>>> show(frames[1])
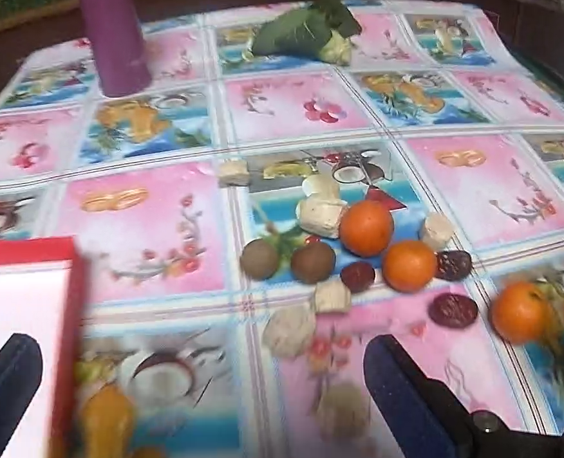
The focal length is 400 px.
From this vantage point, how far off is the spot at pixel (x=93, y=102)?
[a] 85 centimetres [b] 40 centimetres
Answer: b
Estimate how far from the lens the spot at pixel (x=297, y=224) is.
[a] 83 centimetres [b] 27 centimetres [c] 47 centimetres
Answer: b
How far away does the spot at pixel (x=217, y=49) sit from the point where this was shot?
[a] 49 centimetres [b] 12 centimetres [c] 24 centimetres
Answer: a
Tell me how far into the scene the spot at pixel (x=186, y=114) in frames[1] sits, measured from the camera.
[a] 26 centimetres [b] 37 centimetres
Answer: b
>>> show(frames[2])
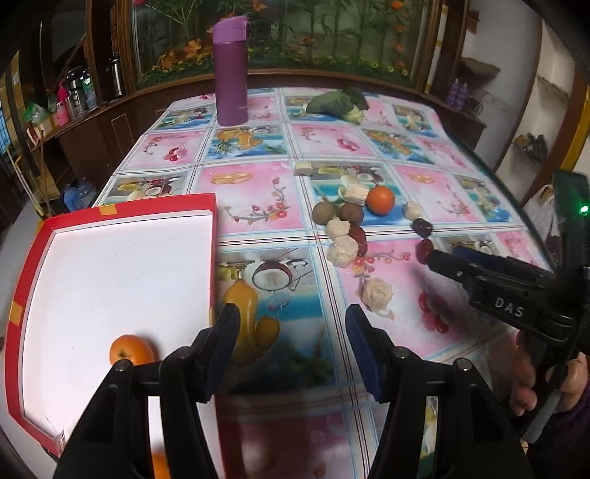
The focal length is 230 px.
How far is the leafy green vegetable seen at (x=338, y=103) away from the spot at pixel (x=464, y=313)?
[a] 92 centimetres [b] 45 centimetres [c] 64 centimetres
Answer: b
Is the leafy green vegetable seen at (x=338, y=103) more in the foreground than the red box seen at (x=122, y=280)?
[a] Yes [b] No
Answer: b
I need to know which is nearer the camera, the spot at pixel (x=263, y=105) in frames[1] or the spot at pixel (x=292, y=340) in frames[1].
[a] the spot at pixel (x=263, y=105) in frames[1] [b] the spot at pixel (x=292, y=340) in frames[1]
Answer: b
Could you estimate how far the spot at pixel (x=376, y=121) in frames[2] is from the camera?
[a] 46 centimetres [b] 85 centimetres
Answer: a
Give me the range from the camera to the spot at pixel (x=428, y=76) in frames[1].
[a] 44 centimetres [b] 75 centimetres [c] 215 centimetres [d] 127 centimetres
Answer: a
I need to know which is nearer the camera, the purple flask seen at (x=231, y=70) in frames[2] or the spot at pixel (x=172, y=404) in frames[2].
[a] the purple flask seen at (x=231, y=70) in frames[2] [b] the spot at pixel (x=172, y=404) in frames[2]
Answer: b
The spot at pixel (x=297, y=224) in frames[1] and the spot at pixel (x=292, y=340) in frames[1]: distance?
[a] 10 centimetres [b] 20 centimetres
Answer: a
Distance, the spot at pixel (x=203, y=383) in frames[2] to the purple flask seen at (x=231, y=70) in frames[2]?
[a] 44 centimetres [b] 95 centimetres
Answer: a
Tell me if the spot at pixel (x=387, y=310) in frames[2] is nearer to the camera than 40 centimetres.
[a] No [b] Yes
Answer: b
